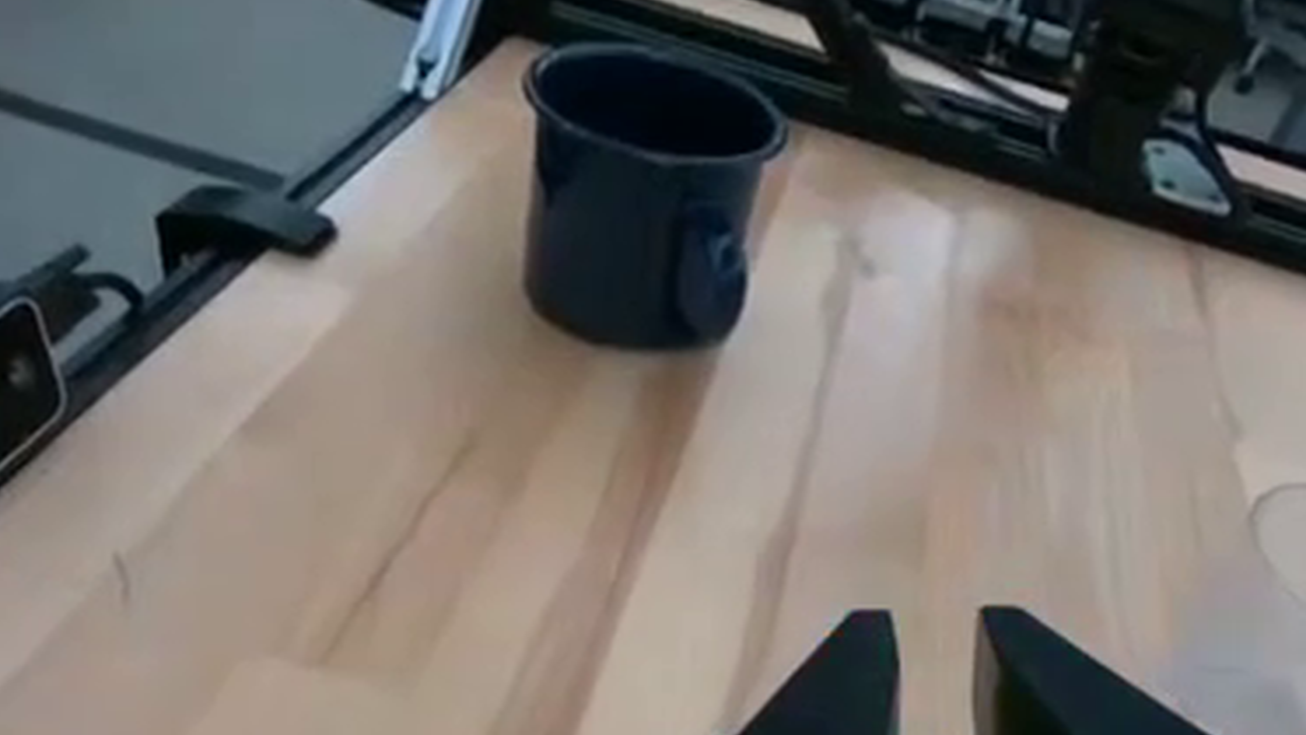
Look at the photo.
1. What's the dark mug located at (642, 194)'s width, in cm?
Something like 8.6 cm.
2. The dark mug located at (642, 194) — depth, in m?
That's 0.405 m.
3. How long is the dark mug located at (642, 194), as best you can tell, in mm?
I make the dark mug located at (642, 194) about 125 mm.
